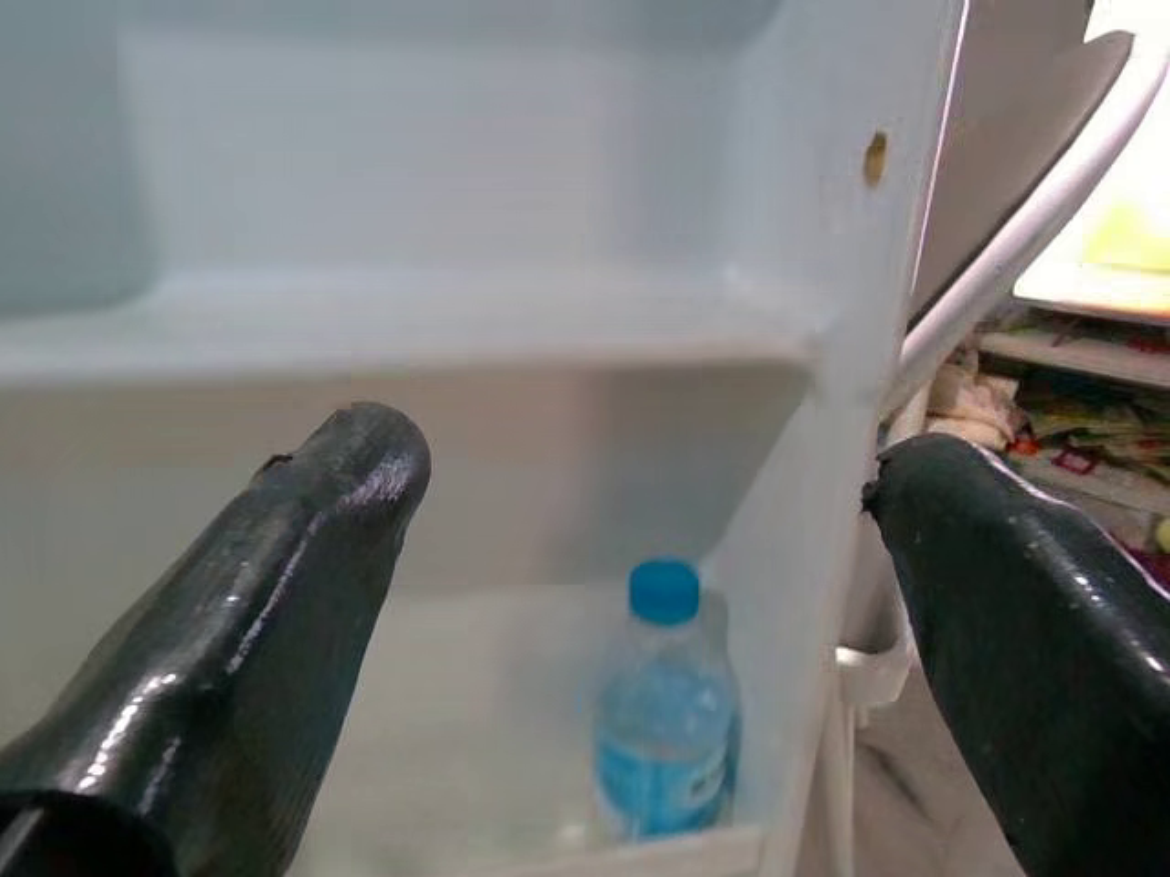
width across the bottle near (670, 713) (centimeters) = 6.4
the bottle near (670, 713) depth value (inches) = 12.6
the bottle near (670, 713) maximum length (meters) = 0.122
